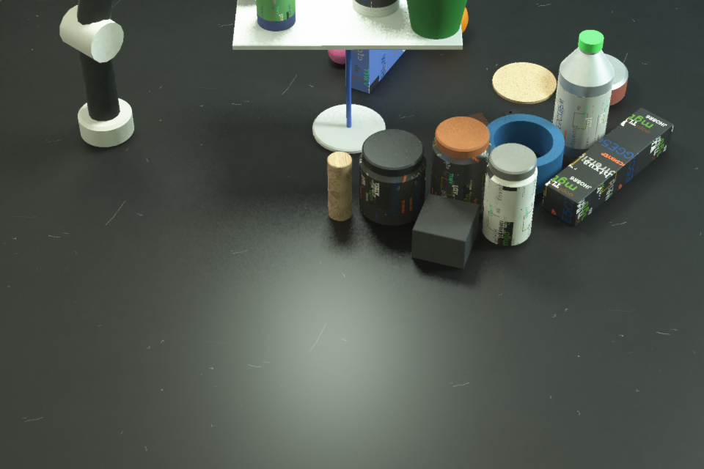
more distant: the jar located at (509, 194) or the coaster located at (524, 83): The coaster
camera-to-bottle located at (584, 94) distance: 1.77 m
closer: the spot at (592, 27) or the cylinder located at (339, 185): The cylinder located at (339, 185)
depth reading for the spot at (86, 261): 1.71 m
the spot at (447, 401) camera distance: 1.55 m
